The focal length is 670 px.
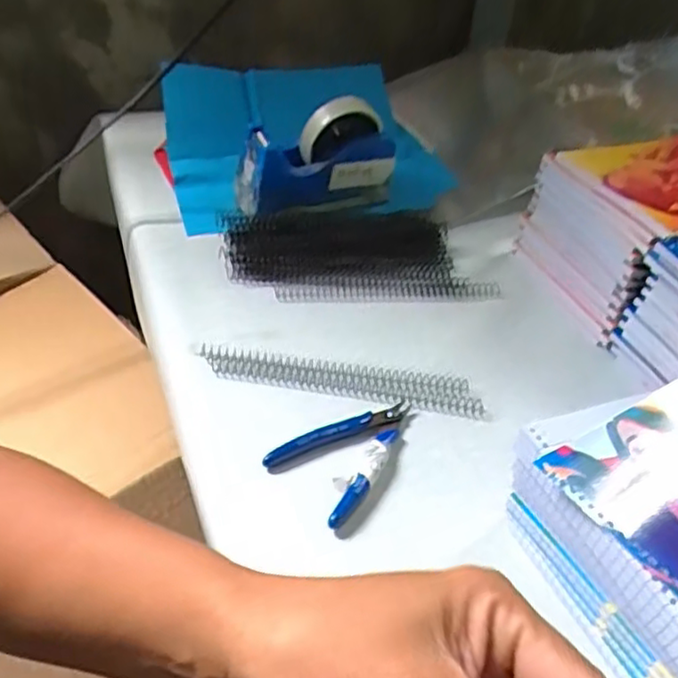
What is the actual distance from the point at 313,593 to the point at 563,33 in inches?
45.65

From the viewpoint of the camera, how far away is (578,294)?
61.1cm

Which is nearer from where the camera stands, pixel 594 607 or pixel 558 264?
pixel 594 607

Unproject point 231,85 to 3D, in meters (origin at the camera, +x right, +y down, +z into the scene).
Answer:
(-0.114, -0.267, 0.713)

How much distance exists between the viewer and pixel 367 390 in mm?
528

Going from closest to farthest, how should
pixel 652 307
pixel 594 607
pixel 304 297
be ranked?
pixel 594 607
pixel 652 307
pixel 304 297

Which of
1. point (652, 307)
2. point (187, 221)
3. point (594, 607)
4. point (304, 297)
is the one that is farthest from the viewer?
point (187, 221)

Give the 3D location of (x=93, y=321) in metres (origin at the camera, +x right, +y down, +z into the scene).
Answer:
(-0.267, -0.019, 0.733)

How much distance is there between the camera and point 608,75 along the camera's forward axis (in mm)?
856

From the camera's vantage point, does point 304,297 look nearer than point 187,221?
Yes

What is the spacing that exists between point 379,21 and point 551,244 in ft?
2.08

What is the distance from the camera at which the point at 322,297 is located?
61.5 cm

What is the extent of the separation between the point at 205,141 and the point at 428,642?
0.63 m

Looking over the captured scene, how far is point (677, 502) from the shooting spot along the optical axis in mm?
361

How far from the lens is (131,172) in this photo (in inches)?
32.01

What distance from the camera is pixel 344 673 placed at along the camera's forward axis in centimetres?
17.8

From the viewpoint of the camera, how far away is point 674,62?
2.665 feet

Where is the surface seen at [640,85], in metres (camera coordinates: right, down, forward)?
(0.364, -0.307, 0.818)

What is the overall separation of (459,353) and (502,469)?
0.390 feet

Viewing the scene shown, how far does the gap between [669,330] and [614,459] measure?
192 mm

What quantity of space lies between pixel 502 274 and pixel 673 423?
0.907 ft

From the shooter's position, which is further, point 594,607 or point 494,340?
point 494,340

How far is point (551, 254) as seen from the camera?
63.9 centimetres
